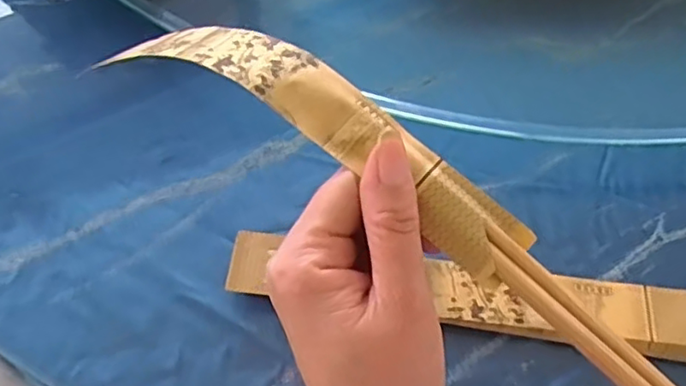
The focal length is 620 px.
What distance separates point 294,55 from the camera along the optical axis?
0.798 ft

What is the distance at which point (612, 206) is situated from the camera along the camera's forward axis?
37.4 cm

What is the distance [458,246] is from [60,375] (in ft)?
0.715

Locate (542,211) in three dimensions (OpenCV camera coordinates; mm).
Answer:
(119, 11, 370)

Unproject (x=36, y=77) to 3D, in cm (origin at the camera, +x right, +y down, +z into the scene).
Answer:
(-19.8, -7.5, 40.2)

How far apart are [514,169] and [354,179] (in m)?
0.193

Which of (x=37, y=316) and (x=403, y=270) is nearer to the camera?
(x=403, y=270)

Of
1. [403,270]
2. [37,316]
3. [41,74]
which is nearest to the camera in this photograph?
[403,270]

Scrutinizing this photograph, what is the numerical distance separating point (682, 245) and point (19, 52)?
0.433 meters

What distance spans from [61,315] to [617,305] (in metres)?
0.292

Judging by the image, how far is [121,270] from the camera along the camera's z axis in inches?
13.48

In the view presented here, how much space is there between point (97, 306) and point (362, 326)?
184 mm

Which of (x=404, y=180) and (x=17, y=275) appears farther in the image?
(x=17, y=275)

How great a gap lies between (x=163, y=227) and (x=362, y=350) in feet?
0.610

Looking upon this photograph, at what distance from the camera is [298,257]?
215 mm

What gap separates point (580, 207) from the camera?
0.372 m

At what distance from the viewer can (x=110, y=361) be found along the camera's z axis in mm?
319

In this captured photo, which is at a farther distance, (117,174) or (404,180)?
(117,174)

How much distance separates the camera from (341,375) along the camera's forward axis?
0.688ft

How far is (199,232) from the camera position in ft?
1.169

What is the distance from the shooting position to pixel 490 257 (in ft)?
0.721

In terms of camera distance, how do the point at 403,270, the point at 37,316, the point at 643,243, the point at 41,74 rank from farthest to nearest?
the point at 41,74
the point at 643,243
the point at 37,316
the point at 403,270

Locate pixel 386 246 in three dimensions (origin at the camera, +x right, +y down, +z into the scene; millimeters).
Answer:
(15, 19, 215)
